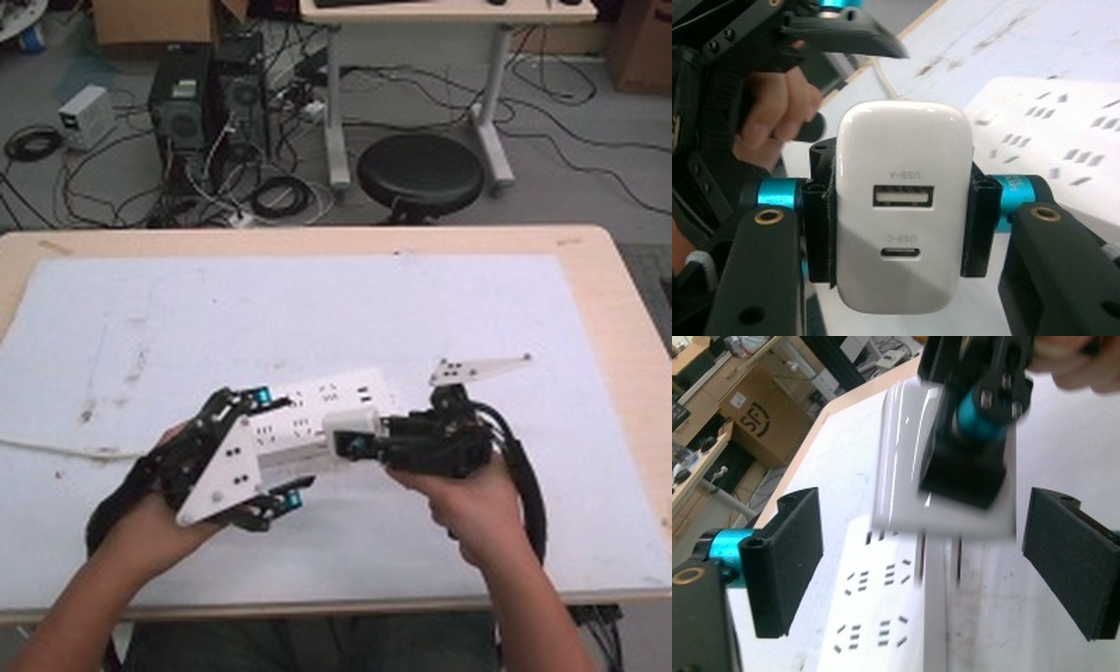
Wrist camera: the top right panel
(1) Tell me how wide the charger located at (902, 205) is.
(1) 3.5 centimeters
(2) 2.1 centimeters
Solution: 1
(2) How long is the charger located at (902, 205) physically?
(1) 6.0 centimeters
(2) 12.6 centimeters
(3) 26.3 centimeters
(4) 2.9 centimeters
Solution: 1
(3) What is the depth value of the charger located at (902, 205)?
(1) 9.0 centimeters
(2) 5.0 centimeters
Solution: 1
